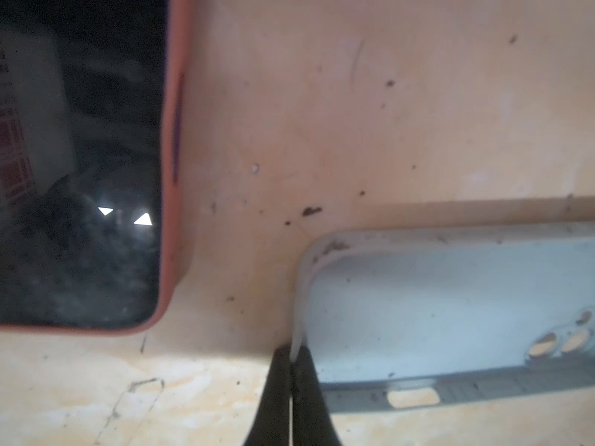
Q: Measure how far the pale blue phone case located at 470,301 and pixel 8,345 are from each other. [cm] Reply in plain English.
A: It comes to 15.0 centimetres.
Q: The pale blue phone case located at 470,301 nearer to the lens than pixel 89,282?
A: No
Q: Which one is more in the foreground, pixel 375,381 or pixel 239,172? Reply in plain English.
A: Pixel 239,172 sits closer.
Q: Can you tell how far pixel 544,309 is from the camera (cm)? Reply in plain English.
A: That's 10.5 centimetres.
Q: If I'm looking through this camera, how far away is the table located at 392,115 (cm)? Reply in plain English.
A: Roughly 6.2 centimetres from the viewpoint.
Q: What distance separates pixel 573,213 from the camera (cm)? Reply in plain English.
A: Roughly 8.8 centimetres.
